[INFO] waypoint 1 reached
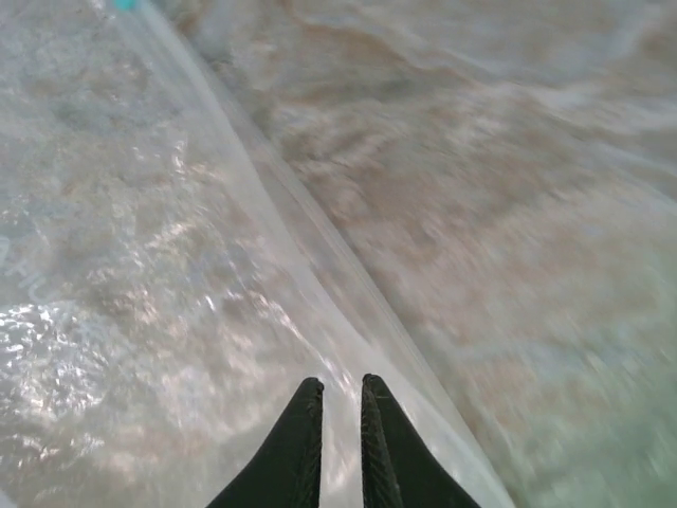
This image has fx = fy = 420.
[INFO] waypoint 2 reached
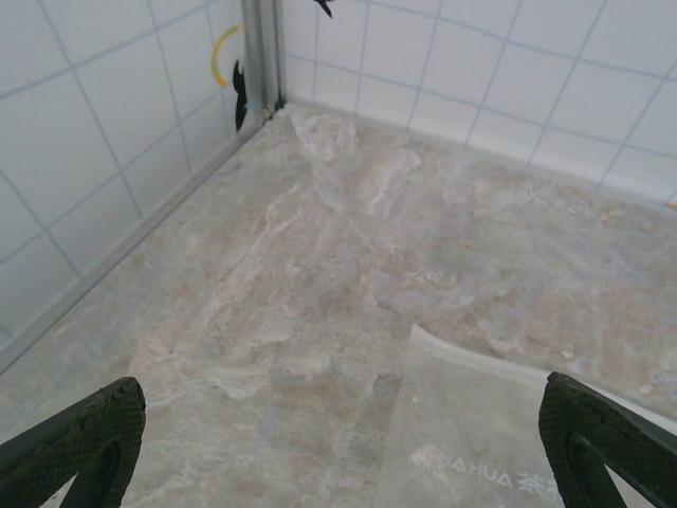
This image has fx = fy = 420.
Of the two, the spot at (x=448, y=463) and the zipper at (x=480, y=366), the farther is the zipper at (x=480, y=366).
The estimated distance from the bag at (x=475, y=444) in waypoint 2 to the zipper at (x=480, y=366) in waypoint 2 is 56 millimeters.
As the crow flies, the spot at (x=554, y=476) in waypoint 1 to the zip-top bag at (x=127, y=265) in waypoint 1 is 188 millimeters.
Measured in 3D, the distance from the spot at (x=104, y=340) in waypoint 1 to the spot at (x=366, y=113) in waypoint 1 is 118 millimeters.
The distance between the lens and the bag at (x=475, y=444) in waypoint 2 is 261 millimeters.
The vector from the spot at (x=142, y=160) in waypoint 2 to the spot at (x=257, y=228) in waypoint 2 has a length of 142 millimeters.
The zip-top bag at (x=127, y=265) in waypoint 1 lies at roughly 138 millimeters from the camera.
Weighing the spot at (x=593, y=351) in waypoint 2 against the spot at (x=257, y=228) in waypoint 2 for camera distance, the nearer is the spot at (x=593, y=351) in waypoint 2.
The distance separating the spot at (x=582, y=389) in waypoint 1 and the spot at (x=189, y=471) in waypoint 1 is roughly 158 millimeters.
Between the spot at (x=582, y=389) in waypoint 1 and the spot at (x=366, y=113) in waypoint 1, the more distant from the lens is the spot at (x=582, y=389) in waypoint 1.
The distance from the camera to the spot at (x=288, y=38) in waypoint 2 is 505 millimeters.
